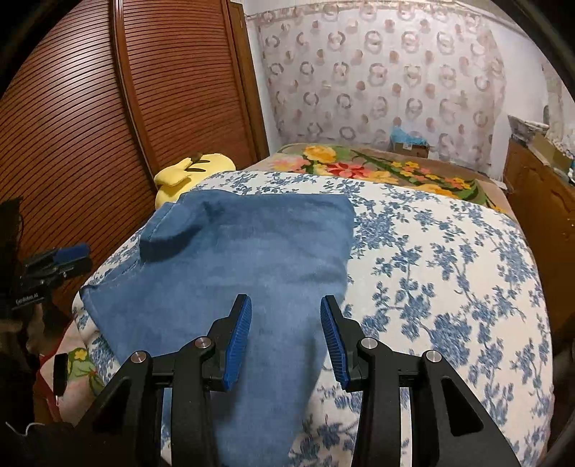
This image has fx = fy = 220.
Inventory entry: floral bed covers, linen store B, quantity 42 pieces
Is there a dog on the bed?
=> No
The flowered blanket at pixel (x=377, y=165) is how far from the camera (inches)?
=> 42.7 in.
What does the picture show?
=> A dark blue garment or cloth is spread on a bed with a blue-and-white floral cover, with black gripper fingers in the foreground.
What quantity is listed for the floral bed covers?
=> The listed quantity is 42 pieces.
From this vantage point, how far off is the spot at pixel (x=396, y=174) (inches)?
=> 39.1 in.
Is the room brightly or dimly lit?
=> Brightly lit
